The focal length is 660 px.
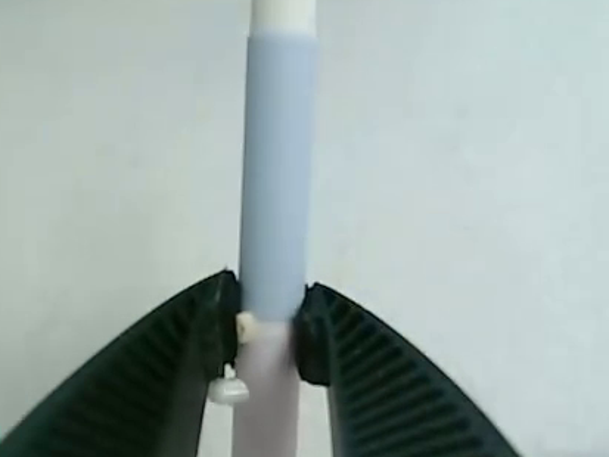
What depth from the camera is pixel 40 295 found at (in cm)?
25.7

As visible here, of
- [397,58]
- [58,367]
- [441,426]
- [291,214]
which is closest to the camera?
[441,426]

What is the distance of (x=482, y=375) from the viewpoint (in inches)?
9.22

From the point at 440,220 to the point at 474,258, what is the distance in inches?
0.84

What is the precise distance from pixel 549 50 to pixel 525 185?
0.09 m

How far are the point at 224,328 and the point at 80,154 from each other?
0.668ft

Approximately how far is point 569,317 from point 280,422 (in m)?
0.15

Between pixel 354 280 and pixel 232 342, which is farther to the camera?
pixel 354 280

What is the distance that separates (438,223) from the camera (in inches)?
10.65

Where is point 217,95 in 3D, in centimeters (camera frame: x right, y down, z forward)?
(-4.2, -6.5, 32.0)

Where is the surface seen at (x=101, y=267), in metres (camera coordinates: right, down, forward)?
(-0.080, 0.015, 0.263)

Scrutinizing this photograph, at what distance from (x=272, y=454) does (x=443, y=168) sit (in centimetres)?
17.6

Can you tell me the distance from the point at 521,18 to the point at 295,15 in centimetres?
25.6

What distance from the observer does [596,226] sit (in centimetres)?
26.7

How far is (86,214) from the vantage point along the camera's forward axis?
28.0cm

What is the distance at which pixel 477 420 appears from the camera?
0.310 feet

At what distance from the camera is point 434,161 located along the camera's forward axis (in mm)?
289

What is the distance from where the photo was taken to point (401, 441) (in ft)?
0.30

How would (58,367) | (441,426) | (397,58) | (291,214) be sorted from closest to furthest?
(441,426) → (291,214) → (58,367) → (397,58)

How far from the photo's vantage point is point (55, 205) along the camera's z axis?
0.930 feet

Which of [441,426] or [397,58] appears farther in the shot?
[397,58]

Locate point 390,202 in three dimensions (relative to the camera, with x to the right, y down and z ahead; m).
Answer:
(0.036, -0.011, 0.276)

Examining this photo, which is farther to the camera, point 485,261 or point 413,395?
point 485,261
